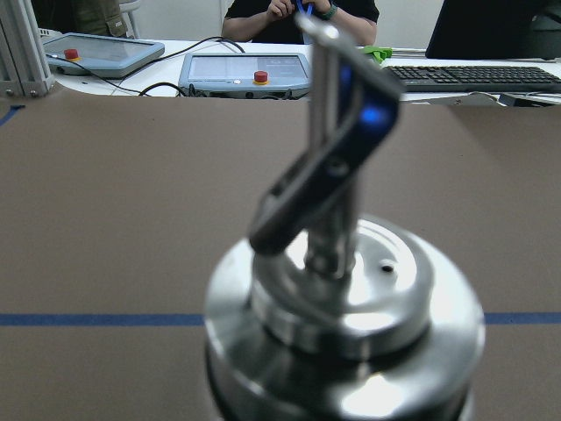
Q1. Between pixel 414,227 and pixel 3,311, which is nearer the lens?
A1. pixel 3,311

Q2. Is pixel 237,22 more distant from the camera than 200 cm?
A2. no

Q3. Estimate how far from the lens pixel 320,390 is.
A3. ~13.8 cm

